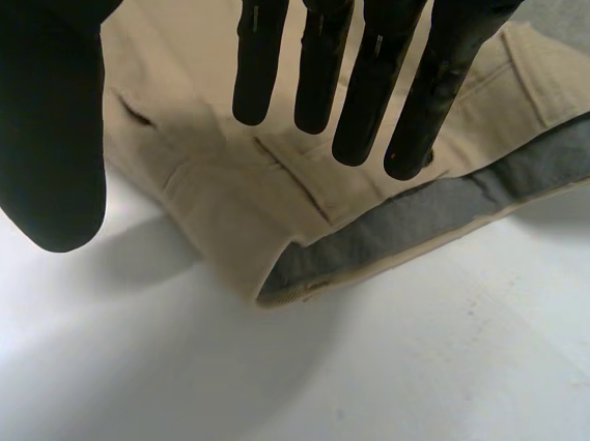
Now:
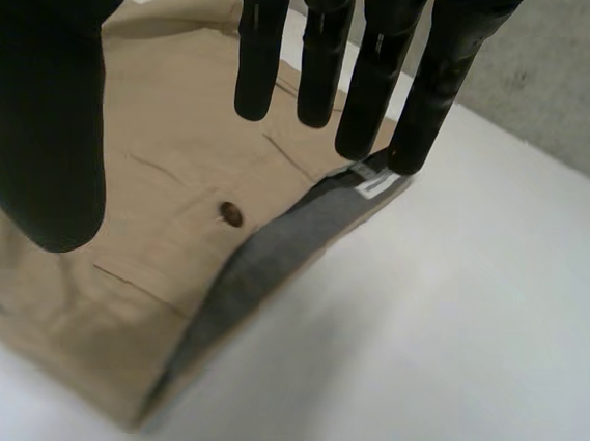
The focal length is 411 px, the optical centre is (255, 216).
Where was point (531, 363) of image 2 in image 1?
out of view
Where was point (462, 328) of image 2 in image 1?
out of view
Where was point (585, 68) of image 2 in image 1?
out of view
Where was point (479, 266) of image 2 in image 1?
out of view
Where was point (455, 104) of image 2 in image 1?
[558, 48]
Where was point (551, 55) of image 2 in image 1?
out of view
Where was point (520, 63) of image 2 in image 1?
out of view
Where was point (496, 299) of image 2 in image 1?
out of view
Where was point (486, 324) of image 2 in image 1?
out of view
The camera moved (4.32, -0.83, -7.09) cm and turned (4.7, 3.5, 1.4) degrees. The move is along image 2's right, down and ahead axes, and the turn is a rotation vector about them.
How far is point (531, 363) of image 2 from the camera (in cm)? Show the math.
In image 1: out of view, so can't triangulate
Depth by eye ≈ 30.3 cm
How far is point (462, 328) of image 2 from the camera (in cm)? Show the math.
In image 1: out of view, so can't triangulate
Depth by eye ≈ 30.6 cm
